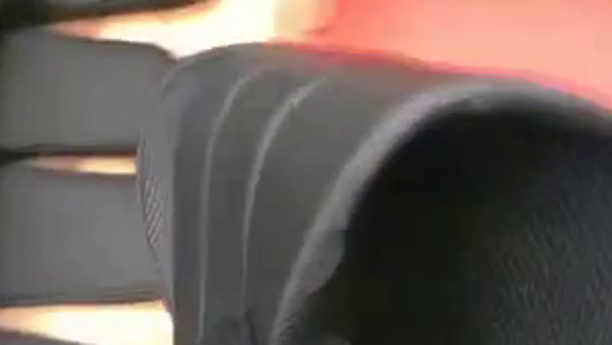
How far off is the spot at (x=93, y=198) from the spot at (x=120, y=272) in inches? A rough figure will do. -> Somewhere around 2 inches.
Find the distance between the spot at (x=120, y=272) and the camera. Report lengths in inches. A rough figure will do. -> About 18 inches from the camera.
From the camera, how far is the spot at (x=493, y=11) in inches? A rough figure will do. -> I'd estimate 21 inches.
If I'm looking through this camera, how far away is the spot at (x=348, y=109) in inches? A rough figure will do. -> Approximately 4 inches.
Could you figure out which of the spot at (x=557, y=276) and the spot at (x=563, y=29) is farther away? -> The spot at (x=563, y=29) is the more distant one.
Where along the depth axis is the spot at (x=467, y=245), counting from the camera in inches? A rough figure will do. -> About 6 inches from the camera.
